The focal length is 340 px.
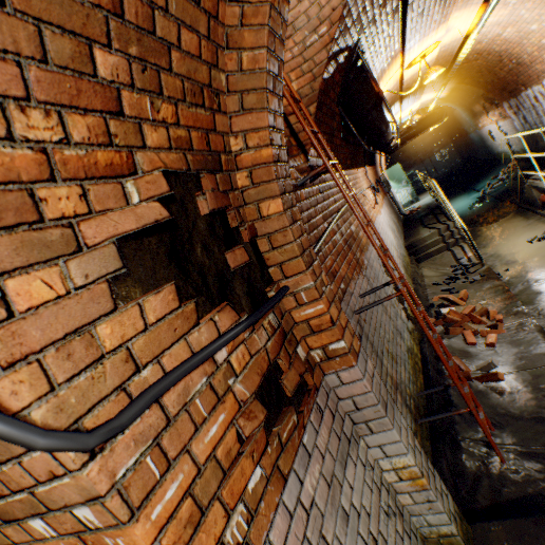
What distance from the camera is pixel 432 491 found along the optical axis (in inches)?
79.7

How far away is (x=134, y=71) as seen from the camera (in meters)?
1.15

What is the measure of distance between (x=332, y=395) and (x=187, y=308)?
123 cm

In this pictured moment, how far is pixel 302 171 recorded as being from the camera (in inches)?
127

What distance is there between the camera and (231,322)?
139cm

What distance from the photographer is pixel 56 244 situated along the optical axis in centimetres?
84

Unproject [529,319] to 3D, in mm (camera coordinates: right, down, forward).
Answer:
(3809, 715, 5108)

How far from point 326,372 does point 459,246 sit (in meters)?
8.20

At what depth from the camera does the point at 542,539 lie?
2033mm

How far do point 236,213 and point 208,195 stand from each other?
0.24m

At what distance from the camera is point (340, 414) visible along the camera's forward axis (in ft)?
6.52

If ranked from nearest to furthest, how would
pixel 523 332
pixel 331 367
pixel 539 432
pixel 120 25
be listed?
pixel 120 25, pixel 331 367, pixel 539 432, pixel 523 332

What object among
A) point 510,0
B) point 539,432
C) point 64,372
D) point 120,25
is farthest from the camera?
point 510,0

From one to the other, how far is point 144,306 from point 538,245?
29.4ft

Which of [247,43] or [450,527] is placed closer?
[247,43]

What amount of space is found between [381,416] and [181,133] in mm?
1845

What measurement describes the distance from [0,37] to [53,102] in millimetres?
149

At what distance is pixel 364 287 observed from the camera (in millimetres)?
3895

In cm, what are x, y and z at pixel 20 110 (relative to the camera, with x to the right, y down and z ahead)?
(-59, -38, 80)

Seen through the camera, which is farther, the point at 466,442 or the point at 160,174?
the point at 466,442

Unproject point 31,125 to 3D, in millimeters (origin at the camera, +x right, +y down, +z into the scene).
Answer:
(-582, -352, 818)

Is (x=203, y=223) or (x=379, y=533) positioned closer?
(x=203, y=223)

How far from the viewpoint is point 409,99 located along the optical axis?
1235cm
